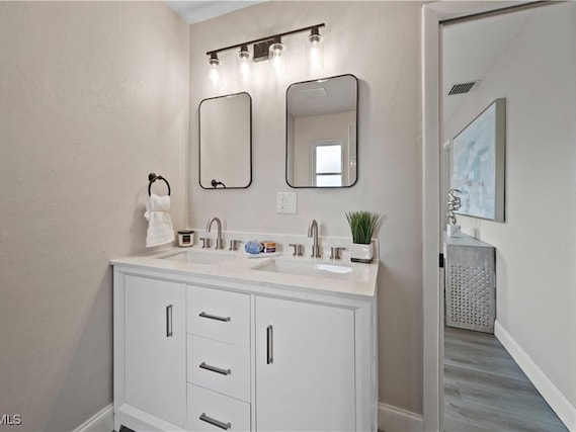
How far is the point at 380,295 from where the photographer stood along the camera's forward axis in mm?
1485

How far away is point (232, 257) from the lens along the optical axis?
5.26 ft

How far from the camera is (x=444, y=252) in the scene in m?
1.38

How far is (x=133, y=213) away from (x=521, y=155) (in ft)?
6.48

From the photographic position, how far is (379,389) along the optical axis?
1478 mm

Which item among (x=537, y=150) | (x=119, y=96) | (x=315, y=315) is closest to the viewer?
(x=315, y=315)

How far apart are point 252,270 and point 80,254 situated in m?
0.85

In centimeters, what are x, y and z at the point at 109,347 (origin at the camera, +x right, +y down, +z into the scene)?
(-96, 71, 141)

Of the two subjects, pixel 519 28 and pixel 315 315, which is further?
pixel 519 28

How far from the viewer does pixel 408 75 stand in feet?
4.71

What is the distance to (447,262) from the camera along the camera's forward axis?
1384 mm

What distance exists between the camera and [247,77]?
1764 millimetres

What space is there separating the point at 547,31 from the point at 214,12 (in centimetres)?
183

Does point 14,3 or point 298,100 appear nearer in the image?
point 14,3

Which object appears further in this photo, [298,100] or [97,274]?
[298,100]

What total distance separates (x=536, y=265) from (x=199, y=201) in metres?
1.87

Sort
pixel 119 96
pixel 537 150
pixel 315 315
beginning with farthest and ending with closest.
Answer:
pixel 119 96 > pixel 537 150 > pixel 315 315

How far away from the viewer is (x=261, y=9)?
1.74 metres

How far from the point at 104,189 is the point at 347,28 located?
5.25 ft

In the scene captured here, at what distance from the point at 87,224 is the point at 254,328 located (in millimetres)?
975

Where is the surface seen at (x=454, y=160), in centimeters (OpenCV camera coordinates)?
(82, -28, 138)

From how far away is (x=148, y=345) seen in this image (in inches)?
52.0

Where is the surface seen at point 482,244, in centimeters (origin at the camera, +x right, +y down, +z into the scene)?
(93, 14, 135)
